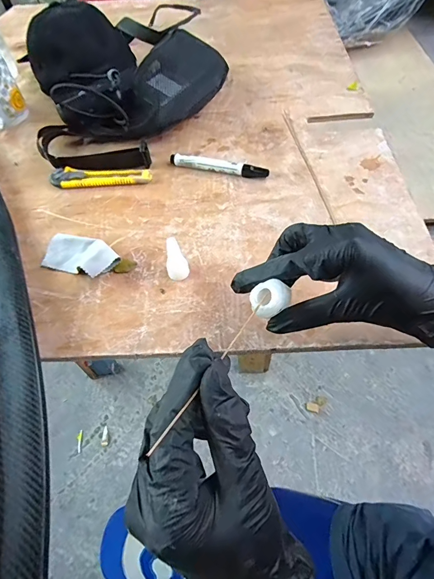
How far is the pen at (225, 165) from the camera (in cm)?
49.4
